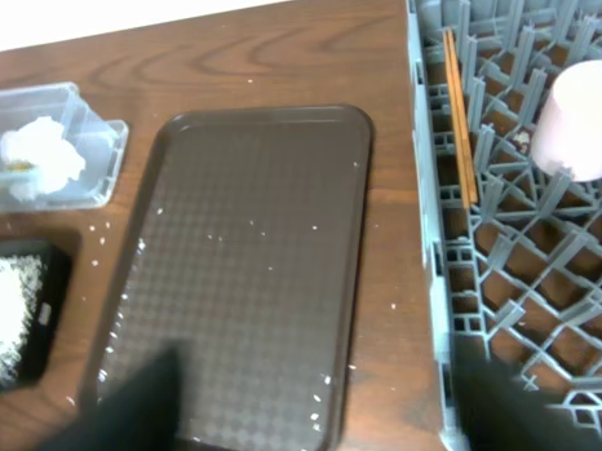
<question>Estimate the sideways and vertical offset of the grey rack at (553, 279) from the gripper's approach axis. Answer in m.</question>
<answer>Right 0.227 metres and down 0.144 metres</answer>
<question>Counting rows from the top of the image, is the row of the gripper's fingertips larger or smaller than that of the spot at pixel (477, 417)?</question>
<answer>Smaller</answer>
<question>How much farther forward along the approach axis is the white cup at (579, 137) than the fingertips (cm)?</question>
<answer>26.0 centimetres</answer>
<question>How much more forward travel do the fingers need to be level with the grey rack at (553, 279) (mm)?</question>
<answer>262 millimetres</answer>
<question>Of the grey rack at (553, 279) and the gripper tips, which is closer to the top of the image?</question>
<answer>The grey rack at (553, 279)</answer>
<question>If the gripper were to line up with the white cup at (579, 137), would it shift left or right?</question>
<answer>Right</answer>
